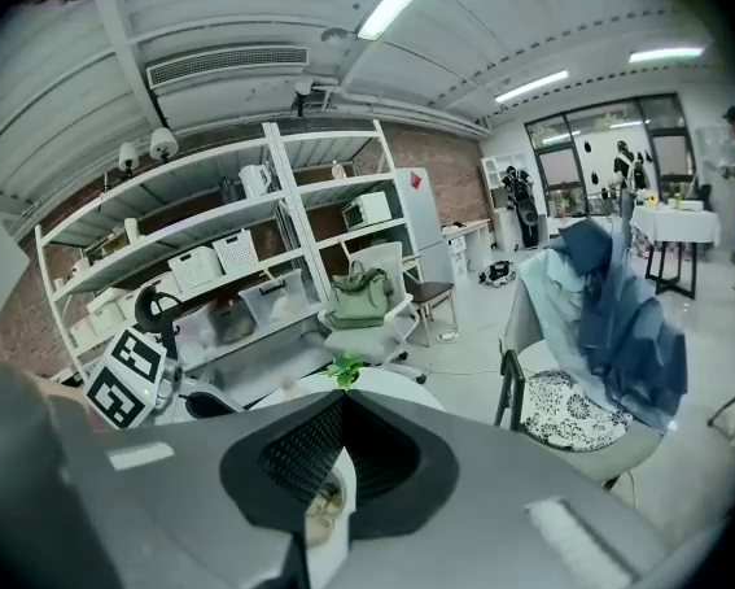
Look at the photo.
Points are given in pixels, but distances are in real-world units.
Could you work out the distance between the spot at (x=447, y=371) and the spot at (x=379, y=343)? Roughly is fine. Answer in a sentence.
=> The spot at (x=447, y=371) and the spot at (x=379, y=343) sit about 0.58m from each other.
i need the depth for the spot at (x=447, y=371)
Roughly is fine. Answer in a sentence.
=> The range from the camera to the spot at (x=447, y=371) is 1.21m.
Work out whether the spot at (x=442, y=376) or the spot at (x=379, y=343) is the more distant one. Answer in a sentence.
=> Comparing the spot at (x=379, y=343) and the spot at (x=442, y=376), the more distant object is the spot at (x=442, y=376).
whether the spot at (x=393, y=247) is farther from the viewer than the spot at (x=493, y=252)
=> No.
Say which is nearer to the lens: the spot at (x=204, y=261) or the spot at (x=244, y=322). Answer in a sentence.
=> Depth-wise, of the spot at (x=204, y=261) and the spot at (x=244, y=322), the nearer is the spot at (x=204, y=261).
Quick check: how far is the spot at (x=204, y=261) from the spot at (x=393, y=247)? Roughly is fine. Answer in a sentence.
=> distance from the spot at (x=204, y=261) to the spot at (x=393, y=247) is roughly 1.16m
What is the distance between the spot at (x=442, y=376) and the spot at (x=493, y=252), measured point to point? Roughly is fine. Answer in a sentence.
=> The estimated distance from the spot at (x=493, y=252) to the spot at (x=442, y=376) is 3.33m.
